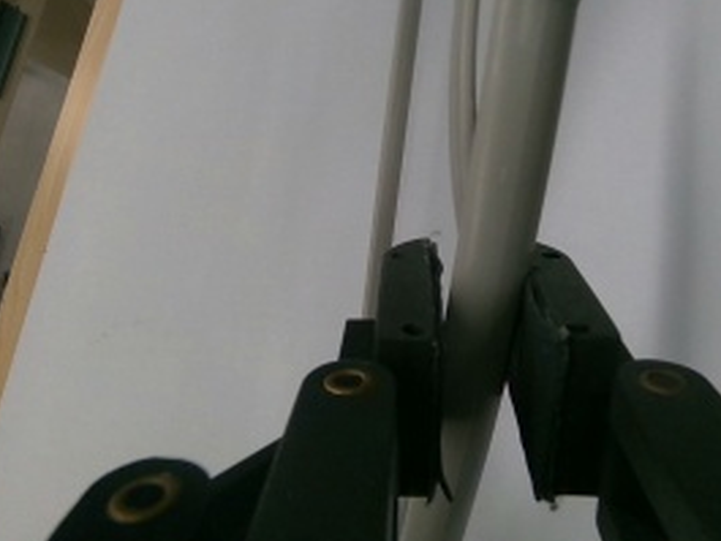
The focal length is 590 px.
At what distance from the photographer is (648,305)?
16.8 centimetres

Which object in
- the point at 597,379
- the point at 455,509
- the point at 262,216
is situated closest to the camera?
the point at 597,379

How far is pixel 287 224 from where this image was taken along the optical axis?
10.69 inches

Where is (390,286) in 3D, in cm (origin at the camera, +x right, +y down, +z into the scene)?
(0.5, 0.2, 9.2)

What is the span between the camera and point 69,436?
0.337 m

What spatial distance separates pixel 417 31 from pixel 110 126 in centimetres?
23.9

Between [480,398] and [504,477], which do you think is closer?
[480,398]

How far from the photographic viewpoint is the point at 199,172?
324 millimetres

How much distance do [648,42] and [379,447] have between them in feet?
0.599

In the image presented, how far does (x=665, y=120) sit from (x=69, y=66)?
6.737 feet

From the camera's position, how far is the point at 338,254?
9.76 inches

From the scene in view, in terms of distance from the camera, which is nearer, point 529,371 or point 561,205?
point 529,371

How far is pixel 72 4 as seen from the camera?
5.080ft

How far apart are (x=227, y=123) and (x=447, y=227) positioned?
160mm

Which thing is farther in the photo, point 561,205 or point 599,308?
point 561,205

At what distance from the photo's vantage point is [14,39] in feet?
4.525

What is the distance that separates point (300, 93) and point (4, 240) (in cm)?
193.7

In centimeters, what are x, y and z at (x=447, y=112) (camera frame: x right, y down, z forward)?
(3.5, -6.3, 23.1)

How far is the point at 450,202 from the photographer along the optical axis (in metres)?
0.218

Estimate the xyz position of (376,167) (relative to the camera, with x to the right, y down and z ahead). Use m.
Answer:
(0.007, -0.043, 0.246)

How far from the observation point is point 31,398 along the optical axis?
36.9 centimetres

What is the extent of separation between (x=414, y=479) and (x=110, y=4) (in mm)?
527

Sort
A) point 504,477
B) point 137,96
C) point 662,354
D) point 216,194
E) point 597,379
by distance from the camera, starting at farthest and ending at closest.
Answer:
1. point 137,96
2. point 216,194
3. point 504,477
4. point 662,354
5. point 597,379
